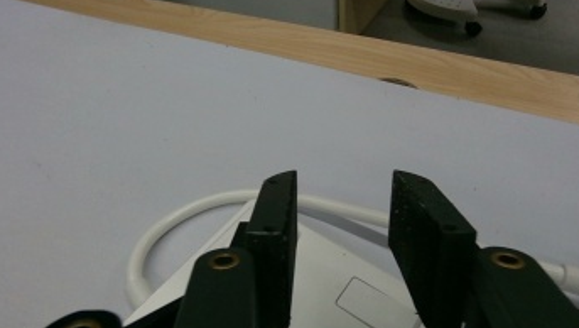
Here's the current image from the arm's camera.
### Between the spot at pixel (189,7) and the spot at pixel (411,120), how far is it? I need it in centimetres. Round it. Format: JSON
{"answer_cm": 34}

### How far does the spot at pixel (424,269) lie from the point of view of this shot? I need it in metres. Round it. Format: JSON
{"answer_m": 0.08}

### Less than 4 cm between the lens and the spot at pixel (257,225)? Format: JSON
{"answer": false}

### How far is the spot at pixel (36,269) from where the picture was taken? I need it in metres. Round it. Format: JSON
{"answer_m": 0.19}

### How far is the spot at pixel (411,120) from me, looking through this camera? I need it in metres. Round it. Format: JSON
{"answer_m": 0.24}

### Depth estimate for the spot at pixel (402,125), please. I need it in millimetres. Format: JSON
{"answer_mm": 238}

